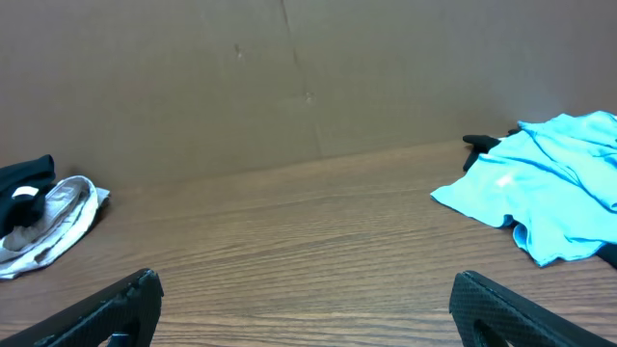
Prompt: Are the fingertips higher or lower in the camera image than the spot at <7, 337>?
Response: higher

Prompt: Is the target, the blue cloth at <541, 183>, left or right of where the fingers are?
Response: right

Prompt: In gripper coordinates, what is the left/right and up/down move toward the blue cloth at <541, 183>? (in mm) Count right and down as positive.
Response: [287, 99]

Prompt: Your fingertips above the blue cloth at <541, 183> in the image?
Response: no

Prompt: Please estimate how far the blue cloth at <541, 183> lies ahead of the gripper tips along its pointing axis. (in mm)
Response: 270

